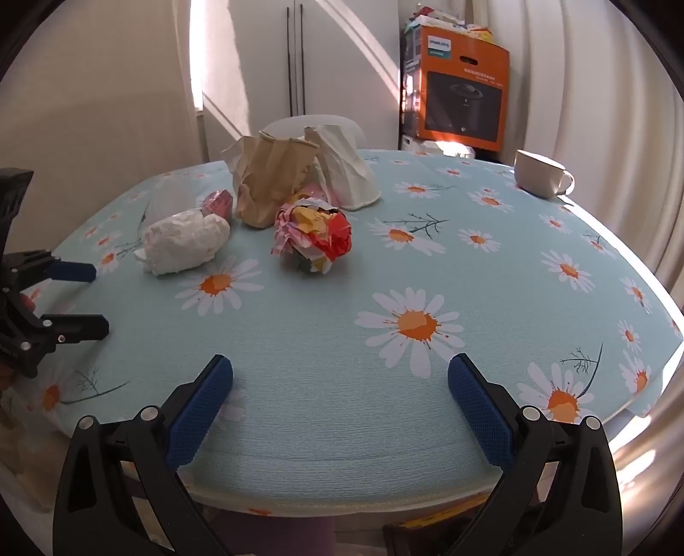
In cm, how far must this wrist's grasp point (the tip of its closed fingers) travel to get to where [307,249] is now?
6.5

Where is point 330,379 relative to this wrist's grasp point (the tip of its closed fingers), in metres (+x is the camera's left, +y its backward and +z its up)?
(0.004, 0.014, -0.006)

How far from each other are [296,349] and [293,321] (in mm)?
19

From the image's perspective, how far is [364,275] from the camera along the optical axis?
174 mm

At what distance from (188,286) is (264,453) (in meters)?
0.130

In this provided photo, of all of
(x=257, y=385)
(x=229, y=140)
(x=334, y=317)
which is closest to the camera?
(x=257, y=385)

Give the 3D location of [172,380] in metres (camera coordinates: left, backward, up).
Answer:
(0.083, -0.110, -0.049)

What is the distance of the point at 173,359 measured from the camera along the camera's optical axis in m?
0.120

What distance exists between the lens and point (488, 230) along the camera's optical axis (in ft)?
0.755

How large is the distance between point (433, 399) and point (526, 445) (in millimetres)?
58

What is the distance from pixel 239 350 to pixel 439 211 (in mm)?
236

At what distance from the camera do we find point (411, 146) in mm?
1052

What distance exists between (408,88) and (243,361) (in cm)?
129.2

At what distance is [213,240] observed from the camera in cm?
16.6

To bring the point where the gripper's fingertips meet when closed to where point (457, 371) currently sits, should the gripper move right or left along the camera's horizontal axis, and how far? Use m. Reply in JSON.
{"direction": "right", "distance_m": 0.050}

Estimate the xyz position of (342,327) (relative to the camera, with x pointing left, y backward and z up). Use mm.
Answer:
(-4, -139, -22)

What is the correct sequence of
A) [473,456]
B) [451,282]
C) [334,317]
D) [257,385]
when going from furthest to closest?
[451,282] > [334,317] > [257,385] > [473,456]

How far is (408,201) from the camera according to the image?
0.911ft

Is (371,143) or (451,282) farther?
(371,143)

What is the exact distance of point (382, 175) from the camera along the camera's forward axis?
0.361 meters

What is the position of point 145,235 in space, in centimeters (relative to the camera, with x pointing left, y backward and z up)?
(15.1, -16.7, 4.0)

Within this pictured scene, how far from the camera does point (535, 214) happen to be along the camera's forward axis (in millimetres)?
277

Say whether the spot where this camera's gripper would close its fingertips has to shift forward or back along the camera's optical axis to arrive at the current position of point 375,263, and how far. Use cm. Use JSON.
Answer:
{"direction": "forward", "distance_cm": 5.5}

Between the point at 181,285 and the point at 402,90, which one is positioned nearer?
the point at 181,285

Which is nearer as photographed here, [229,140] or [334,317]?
[334,317]

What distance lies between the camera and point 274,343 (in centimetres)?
13.1

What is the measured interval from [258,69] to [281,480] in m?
1.423
